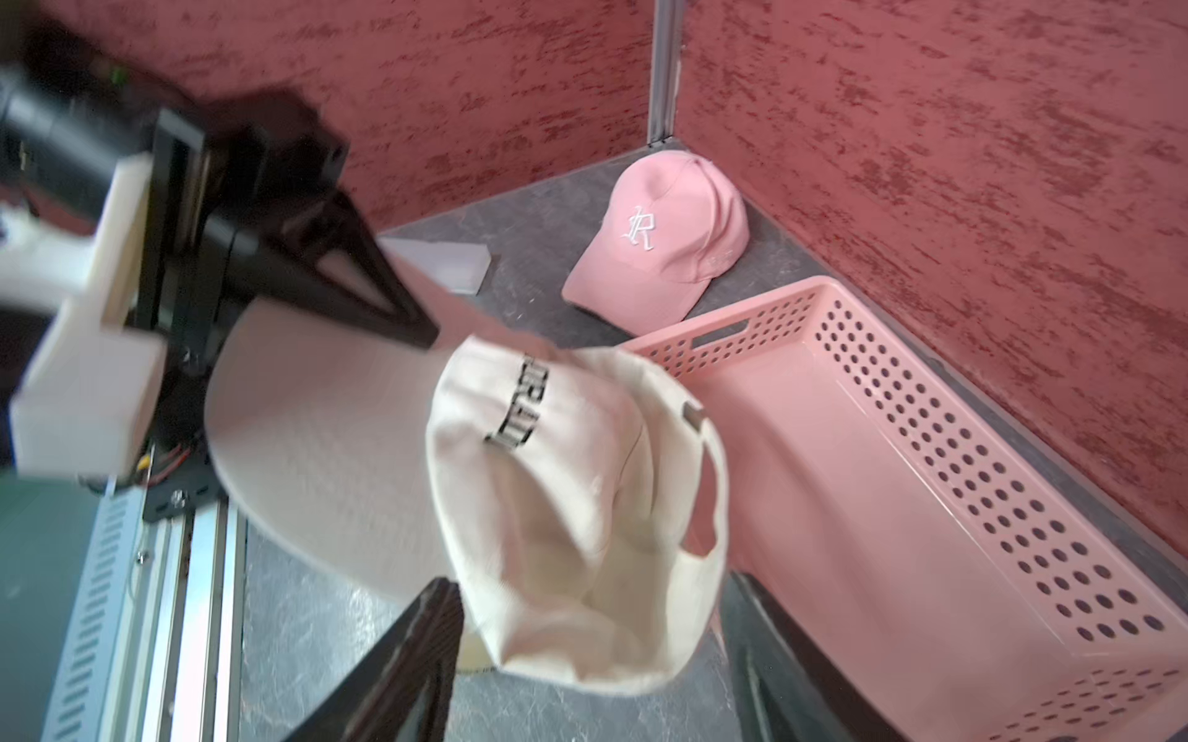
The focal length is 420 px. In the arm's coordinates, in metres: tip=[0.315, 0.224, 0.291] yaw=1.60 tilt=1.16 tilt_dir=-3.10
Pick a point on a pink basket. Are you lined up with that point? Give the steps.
Pink basket: at (964, 449)
Where the gripper would land if lowered vertically: (597, 662)
Gap right in the picture ≈ 0.296 m
Gap up in the picture ≈ 0.145 m
Picture right, in the arm's axes = (cos(yaw), sin(yaw)) = (cos(1.60), sin(1.60)) = (-0.029, 1.000)
Picture up, in the arm's axes = (-sin(yaw), cos(yaw)) = (-1.000, -0.029)
Move = gap right · picture right + gap up · picture up = 0.296 · (-0.029, 1.000) + 0.145 · (-1.000, -0.029) = (-0.154, 0.292) m
New position = tip + move = (0.315, 0.224) + (-0.154, 0.292) = (0.161, 0.516) m
Length of the move = √((-0.154)² + 0.292²) = 0.330 m
Lined up (within 0.02 m)? 0.330 ≥ 0.02, so no
